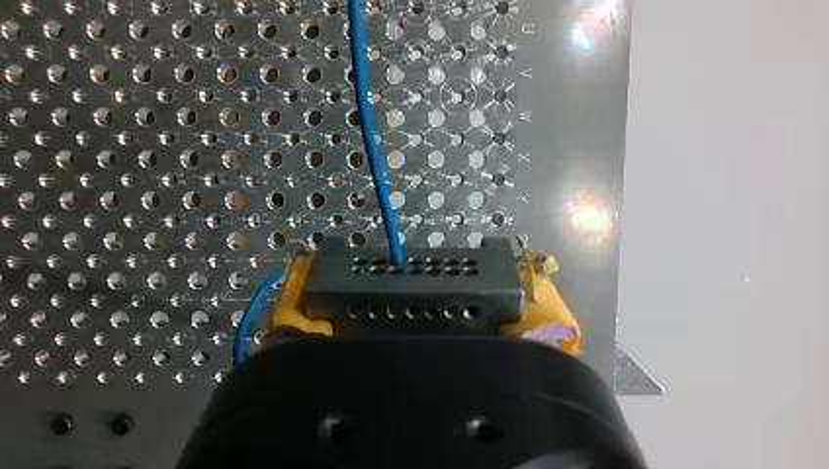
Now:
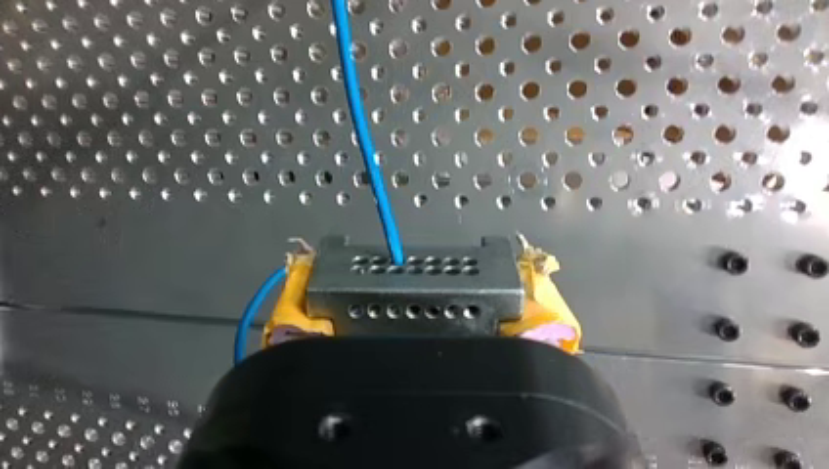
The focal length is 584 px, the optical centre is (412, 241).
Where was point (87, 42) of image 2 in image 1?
out of view
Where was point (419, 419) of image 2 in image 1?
on the gripper
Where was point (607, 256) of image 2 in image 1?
out of view
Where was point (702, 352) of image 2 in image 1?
out of view
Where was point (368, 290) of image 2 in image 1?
moved
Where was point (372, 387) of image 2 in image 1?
on the gripper
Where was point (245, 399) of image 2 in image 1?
on the gripper
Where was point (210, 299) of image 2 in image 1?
out of view
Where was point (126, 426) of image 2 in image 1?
out of view
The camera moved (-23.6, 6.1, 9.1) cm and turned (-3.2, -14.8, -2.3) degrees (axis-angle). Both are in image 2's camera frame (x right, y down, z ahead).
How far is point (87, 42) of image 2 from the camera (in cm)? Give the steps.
Match in image 1: out of view, so can't triangulate
Depth by eye ≈ 31.0 cm
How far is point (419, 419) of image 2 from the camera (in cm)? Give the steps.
Match in image 1: it moves with the camera, so can't triangulate
Depth by eye ≈ 7.5 cm
